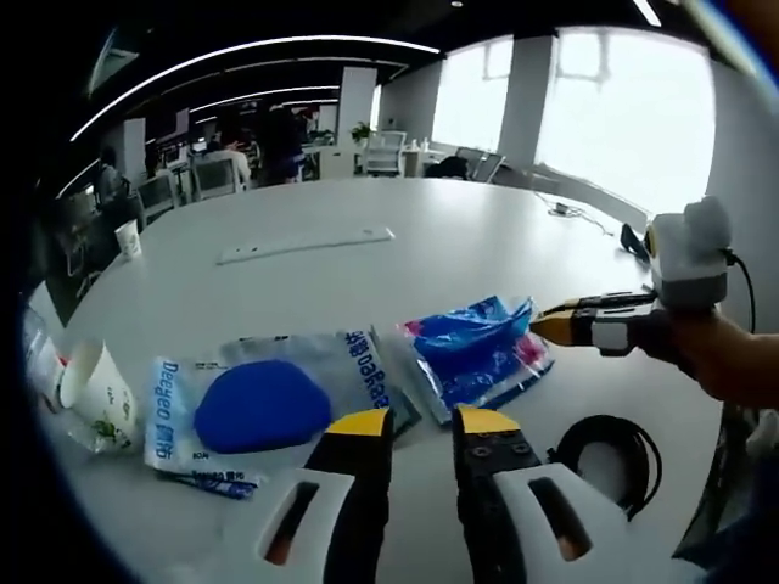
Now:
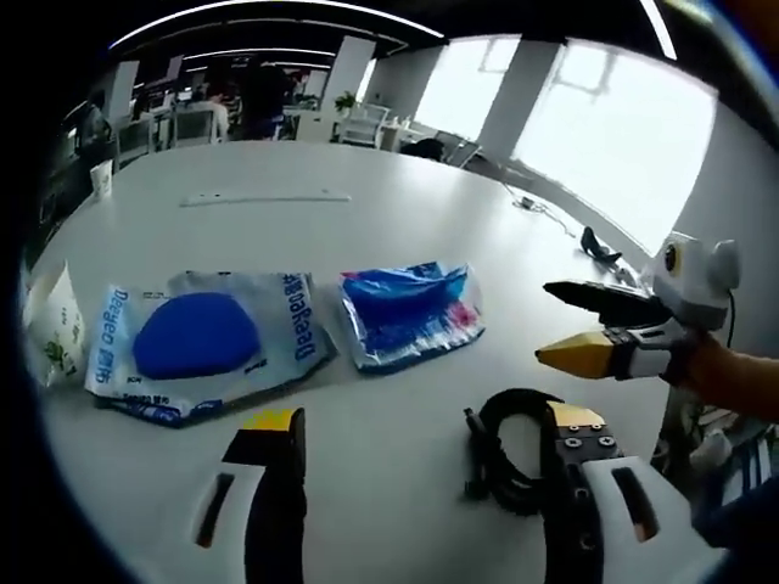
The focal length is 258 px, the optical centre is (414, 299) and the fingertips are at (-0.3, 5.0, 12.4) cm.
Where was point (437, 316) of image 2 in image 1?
[507, 357]
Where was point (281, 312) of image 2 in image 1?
[351, 376]
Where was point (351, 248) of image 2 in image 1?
[405, 292]
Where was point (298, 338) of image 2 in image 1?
[375, 403]
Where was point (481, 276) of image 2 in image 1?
[538, 301]
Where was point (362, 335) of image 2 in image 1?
[440, 391]
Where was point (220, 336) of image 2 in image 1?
[288, 406]
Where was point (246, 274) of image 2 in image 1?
[305, 337]
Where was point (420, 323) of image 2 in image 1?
[492, 366]
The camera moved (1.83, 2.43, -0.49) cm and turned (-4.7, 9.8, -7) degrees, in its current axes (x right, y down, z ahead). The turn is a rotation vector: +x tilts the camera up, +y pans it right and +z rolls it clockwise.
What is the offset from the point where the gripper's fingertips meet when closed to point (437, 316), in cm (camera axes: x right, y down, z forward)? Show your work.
In image 1: (507, 357)
Lens distortion: too large to triangulate
Estimated depth ≈ 23.8 cm
Right of the camera = (x − centre x) × depth ÷ focal length = (437 − 414) × 23.8 ÷ 258 = 2.1 cm
Down from the camera = (y − centre y) × depth ÷ focal length = (316 − 299) × 23.8 ÷ 258 = 1.6 cm
Offset = (right, down, depth) − fingertips = (2.1, 1.6, 23.8) − (-0.3, 5.0, 12.4) = (2.4, -3.4, 11.4) cm
Is that point where the fingertips would close? no
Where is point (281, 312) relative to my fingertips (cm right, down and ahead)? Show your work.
In image 1: (351, 376)
Lens distortion: too large to triangulate
Estimated depth ≈ 17.8 cm
Right of the camera ≈ -10.1 cm
Down from the camera ≈ 0.9 cm
Offset = (right, down, depth) − fingertips = (-10.1, 0.9, 17.8) − (-0.3, 5.0, 12.4) = (-9.8, -4.1, 5.4) cm
Is that point where the fingertips would close? no
